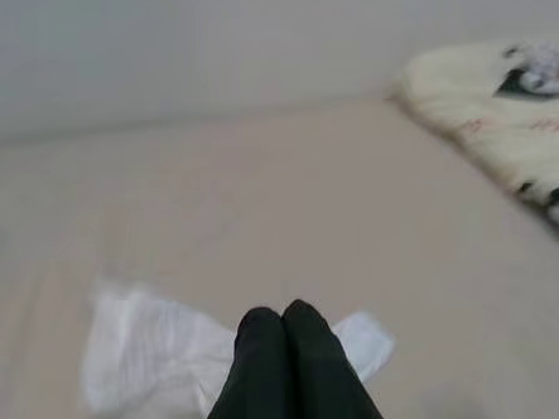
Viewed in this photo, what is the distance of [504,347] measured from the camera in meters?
0.498

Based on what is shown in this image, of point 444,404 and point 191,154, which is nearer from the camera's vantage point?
point 444,404

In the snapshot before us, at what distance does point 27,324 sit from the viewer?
562 millimetres

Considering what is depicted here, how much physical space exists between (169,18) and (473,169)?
55.2cm

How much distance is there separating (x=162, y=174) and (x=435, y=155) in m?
0.429

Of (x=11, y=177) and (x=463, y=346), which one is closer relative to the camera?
(x=463, y=346)

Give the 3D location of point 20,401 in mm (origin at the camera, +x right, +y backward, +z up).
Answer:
(-255, -478, -190)

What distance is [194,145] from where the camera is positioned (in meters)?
0.884

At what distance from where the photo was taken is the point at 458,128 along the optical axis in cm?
81.3

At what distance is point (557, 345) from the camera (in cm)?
49.8

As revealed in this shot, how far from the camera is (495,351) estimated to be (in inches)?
19.54

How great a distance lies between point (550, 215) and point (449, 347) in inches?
9.36

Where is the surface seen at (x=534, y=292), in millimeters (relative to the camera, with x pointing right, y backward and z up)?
(270, -557, -88)

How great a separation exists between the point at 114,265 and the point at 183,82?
426 millimetres

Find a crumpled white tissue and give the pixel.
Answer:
(163, 367)

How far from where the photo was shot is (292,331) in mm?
93

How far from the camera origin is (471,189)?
72.5 cm

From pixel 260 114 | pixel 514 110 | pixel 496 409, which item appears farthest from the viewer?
pixel 260 114
